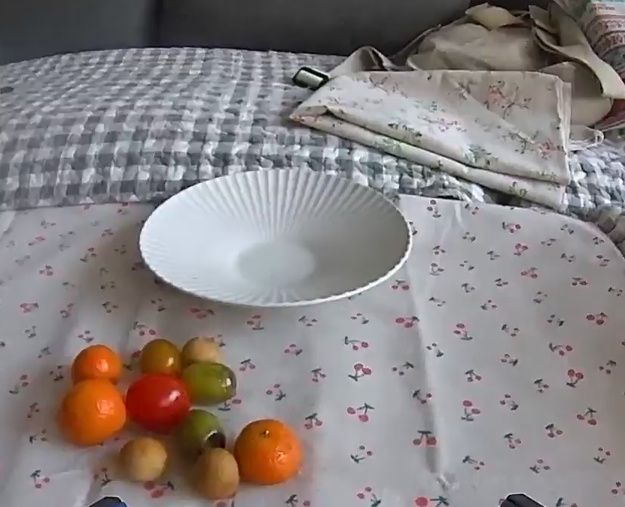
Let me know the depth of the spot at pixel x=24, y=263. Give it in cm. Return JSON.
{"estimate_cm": 48.0}
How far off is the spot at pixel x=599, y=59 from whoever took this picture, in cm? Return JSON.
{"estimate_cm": 67.4}
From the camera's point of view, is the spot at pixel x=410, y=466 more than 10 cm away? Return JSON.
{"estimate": true}
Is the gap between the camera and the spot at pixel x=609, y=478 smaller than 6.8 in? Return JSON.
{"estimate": false}
